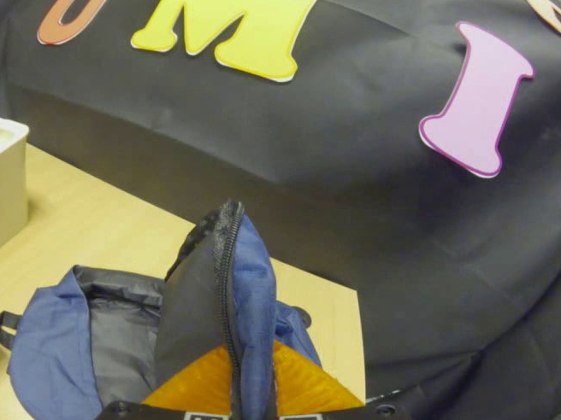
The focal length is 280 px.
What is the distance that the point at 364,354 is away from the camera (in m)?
0.569

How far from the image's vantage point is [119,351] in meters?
0.253

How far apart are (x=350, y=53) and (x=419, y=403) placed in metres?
0.917

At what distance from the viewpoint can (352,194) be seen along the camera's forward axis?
45.5cm

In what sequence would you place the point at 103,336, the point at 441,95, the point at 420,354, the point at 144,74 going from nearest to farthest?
the point at 103,336
the point at 441,95
the point at 144,74
the point at 420,354

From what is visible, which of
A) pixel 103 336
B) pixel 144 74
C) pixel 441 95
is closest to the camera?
pixel 103 336

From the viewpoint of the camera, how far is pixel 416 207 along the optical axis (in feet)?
1.430

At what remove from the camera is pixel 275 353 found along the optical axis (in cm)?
11.5

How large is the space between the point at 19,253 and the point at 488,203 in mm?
784

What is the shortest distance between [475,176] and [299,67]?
0.341m

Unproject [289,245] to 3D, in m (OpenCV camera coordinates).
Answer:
(0.019, 0.077, 0.545)

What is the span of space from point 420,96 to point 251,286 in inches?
16.17

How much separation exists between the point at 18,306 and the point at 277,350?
370 millimetres

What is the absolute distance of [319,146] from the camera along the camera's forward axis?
43.4 cm

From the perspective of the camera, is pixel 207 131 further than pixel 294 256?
No

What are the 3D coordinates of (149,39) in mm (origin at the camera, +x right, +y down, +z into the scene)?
(-237, -393, 412)

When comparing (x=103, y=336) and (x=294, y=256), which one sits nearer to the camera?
(x=103, y=336)

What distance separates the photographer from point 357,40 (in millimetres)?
357

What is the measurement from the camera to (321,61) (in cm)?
38.4

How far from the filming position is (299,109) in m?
0.421

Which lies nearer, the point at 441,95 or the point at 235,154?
the point at 441,95

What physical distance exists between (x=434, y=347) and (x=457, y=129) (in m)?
0.514

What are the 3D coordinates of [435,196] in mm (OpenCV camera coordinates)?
(258, -32, 418)
